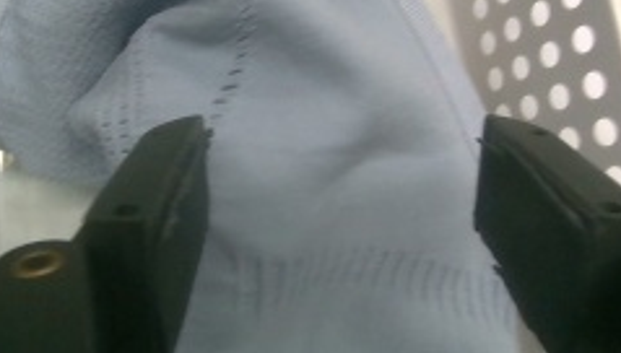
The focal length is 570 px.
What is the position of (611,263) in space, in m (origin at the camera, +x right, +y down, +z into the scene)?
(0.038, 0.011, 0.074)

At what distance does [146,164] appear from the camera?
82 millimetres

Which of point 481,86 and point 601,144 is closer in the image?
point 601,144

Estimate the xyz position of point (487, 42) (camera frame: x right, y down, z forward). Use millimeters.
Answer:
(70, -53, 223)

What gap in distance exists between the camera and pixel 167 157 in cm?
8.4

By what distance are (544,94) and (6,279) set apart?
0.596ft

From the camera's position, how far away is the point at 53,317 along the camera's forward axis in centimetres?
5.9

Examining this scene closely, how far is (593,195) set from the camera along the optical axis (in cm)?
7.7

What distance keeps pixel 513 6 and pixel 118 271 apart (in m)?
0.183

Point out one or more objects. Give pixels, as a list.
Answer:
- light blue cloth [284, 110]

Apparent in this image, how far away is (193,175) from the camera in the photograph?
85 millimetres

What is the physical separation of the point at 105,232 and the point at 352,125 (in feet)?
0.229

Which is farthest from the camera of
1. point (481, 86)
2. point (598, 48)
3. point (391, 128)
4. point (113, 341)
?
point (481, 86)

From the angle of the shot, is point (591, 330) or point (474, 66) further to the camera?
point (474, 66)

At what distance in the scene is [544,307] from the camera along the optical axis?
84 mm

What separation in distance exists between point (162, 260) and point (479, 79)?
0.618 feet

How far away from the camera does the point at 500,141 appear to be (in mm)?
94

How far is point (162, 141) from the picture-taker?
3.48 inches
